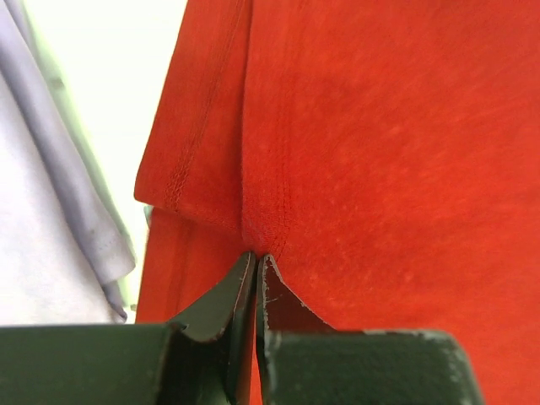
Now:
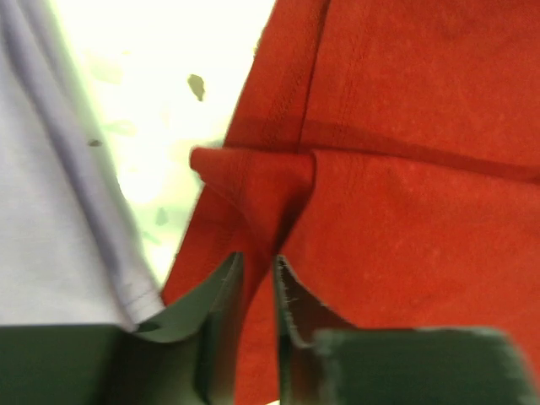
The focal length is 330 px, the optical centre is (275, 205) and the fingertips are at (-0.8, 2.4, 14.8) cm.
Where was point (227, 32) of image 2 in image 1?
out of view
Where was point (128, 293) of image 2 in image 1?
[92, 240]
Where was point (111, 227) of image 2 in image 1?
[71, 168]
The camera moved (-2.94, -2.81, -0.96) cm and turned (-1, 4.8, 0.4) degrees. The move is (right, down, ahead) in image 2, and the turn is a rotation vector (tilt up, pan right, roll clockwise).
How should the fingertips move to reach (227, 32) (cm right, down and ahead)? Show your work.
Match in image 1: out of view, so can't triangulate
Depth ≈ 14.2 cm
Right of the camera = (x - centre x) × depth / focal length = (227 - 275) × 14.2 / 330 = -2.1 cm
Down from the camera = (y - centre y) × depth / focal length = (32 - 205) × 14.2 / 330 = -7.4 cm
From the fingertips = (right, down, depth) - fingertips = (-2.1, -7.4, 14.2) - (-0.8, 2.4, 14.8) = (-1.3, -9.8, -0.6) cm
Between the fingers? no
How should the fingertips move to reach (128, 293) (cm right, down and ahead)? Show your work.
Match in image 1: (92, 240)
Lens distortion: small
Corrected for the turn = (92, 240) rotated by (1, -4.8, -0.4) degrees = (55, 237)
Shift in x = 55 - 128 = -73 px
Pixels from centre = 55 - 275 = -220 px
Depth = (focal length × move right - pixels from centre × move ahead) / shift = (330 × (-2.94) - (-220) × (-0.96)) / (-73) = (-970.2 - 211.2) / (-73) = -1181.4 / (-73) = 16.2 cm
Right of the camera = (x - centre x) × depth / focal length = (128 - 275) × 16.2 / 330 = -7.2 cm
Down from the camera = (y - centre y) × depth / focal length = (293 - 205) × 16.2 / 330 = 4.3 cm
From the fingertips = (right, down, depth) - fingertips = (-7.2, 4.3, 16.2) - (-0.8, 2.4, 14.8) = (-6.4, 1.9, 1.4) cm
Between the fingers? no
